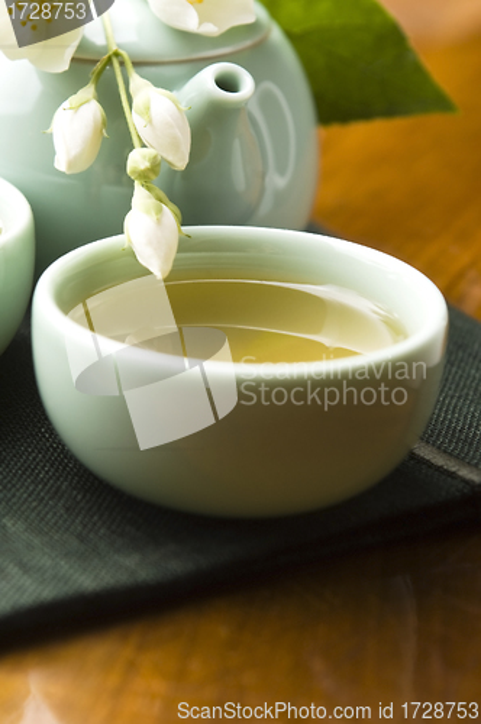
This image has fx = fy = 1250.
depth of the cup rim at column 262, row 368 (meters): 0.221
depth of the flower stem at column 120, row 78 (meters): 0.273
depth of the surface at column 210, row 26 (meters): 0.290
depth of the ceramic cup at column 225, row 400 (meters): 0.221
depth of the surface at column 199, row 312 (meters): 0.263
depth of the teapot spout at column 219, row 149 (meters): 0.292
